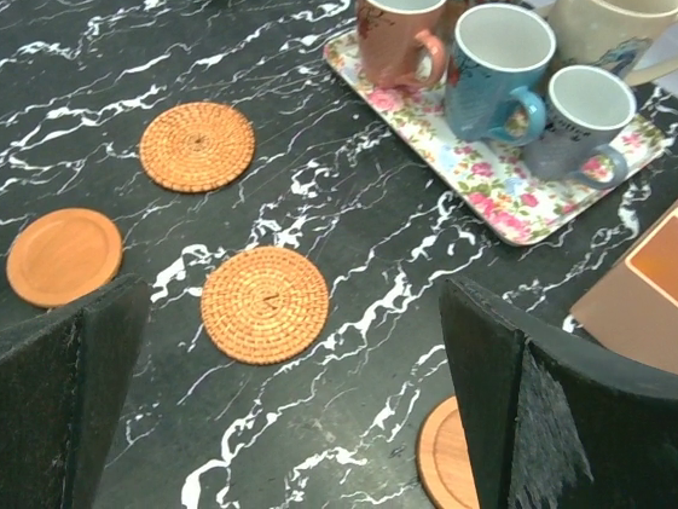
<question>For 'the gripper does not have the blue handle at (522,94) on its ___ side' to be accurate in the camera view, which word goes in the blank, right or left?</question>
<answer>left</answer>
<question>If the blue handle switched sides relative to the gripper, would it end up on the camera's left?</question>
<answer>yes</answer>
